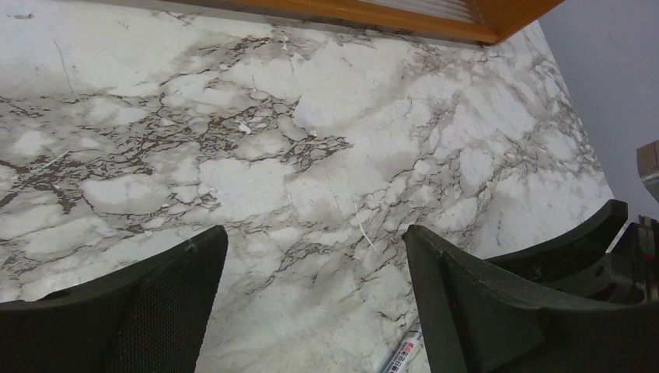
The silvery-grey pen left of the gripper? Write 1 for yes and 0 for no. 0
